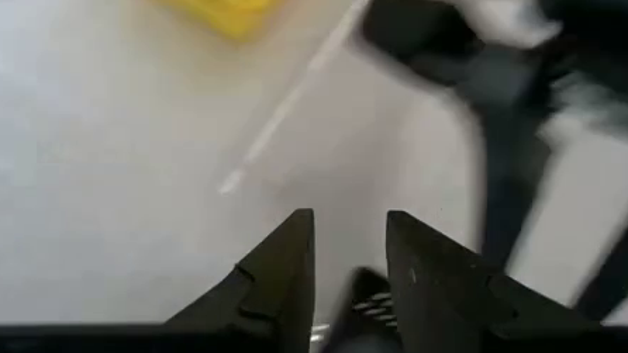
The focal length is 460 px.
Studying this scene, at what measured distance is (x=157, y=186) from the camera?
0.265m

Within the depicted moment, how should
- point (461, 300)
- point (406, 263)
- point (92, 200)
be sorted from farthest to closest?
point (92, 200), point (406, 263), point (461, 300)

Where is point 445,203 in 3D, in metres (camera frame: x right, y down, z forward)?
(0.086, 0.017, 0.301)

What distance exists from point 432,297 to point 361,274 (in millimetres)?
143

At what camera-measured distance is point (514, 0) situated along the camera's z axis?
14.54 inches

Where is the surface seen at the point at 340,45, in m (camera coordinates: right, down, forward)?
(0.018, -0.093, 0.320)

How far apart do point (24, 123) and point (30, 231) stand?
0.064 metres

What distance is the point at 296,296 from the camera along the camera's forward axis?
0.071 m

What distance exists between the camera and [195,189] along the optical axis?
26.9 centimetres

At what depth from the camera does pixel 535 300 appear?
0.066m

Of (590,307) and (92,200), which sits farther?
(92,200)

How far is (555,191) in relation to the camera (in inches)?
12.68

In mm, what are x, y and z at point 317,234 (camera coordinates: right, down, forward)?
(2, 34, 277)

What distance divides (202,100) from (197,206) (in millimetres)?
68

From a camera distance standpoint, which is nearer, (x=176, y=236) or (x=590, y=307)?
(x=590, y=307)

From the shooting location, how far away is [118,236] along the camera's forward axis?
253mm

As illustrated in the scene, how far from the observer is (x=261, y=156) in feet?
0.930

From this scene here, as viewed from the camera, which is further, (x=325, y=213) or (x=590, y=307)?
(x=325, y=213)

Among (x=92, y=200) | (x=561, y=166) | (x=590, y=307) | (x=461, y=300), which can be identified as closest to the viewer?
(x=461, y=300)

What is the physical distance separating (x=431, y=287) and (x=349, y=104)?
23.9 centimetres

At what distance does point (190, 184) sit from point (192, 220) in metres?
0.021

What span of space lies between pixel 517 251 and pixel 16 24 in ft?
0.998

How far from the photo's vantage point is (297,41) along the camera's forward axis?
31.3 cm
